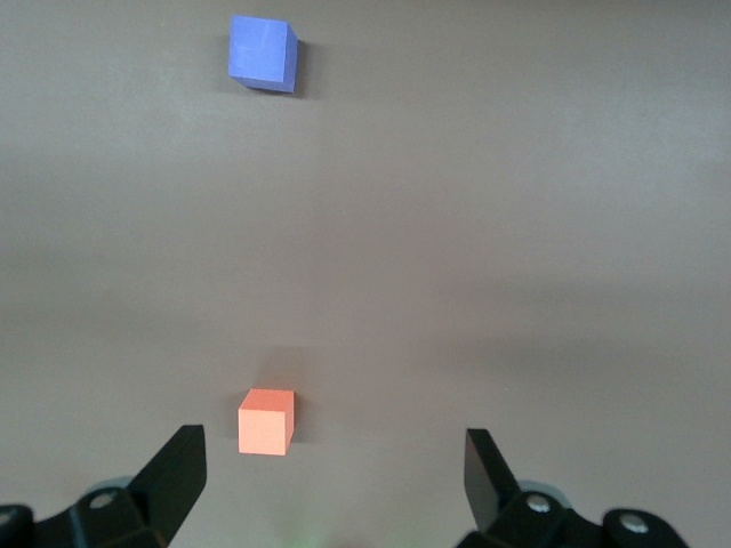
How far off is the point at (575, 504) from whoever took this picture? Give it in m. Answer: Approx. 0.652 m.
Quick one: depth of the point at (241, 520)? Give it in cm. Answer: Approx. 66.9 cm.
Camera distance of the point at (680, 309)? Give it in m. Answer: Approx. 0.583 m.
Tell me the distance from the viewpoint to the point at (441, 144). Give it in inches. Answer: Approx. 21.3 in.
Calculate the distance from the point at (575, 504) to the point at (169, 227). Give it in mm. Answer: Approx. 698 mm.
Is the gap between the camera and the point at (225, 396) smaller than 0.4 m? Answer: No.
